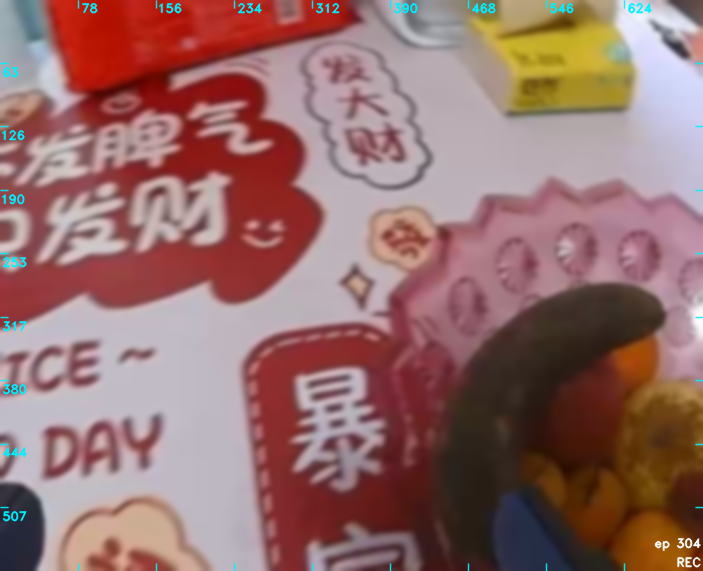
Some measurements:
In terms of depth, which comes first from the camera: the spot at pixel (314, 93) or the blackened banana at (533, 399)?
blackened banana at (533, 399)

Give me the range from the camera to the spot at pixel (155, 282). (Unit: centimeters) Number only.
36.5

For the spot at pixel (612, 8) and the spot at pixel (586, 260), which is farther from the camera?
spot at pixel (612, 8)

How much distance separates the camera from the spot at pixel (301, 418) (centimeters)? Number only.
30.9

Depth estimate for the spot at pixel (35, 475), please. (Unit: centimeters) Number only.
27.8

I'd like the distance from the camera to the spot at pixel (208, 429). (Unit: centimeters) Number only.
30.2

